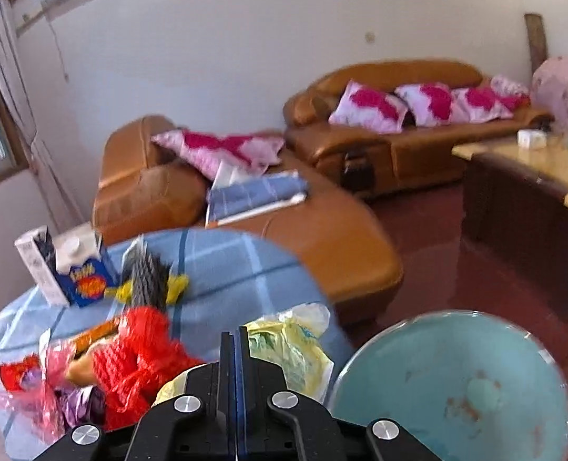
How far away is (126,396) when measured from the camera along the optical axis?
20.7cm

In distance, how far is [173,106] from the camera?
2374mm

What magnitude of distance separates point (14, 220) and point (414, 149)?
8.683ft

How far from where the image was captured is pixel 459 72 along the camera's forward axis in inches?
93.31

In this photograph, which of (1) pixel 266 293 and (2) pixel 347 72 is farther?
(2) pixel 347 72

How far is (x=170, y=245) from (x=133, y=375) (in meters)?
0.326

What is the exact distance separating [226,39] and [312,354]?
8.865ft

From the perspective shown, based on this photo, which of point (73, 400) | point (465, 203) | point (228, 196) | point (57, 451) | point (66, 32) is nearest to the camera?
point (57, 451)

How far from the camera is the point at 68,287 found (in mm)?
400

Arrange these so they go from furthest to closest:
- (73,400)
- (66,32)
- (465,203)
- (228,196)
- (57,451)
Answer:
(66,32) → (465,203) → (228,196) → (73,400) → (57,451)

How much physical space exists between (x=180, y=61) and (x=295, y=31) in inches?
38.42

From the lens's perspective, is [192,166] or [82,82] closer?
[192,166]

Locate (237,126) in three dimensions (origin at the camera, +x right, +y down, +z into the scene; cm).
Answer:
(-35.2, -84.9, 254.7)

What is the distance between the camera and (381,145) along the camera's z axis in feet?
5.968

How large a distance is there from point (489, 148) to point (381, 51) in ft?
5.777

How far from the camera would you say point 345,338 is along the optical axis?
0.946 feet

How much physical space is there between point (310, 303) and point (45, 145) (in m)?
2.833

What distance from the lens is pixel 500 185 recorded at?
1113mm

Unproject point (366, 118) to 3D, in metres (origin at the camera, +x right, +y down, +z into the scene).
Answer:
(0.562, -0.742, 2.023)

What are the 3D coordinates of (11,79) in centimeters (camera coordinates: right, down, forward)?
(-199.1, -125.0, 163.5)

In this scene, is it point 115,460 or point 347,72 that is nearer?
point 115,460

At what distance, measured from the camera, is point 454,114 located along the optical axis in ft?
6.771

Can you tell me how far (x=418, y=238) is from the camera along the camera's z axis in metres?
1.571
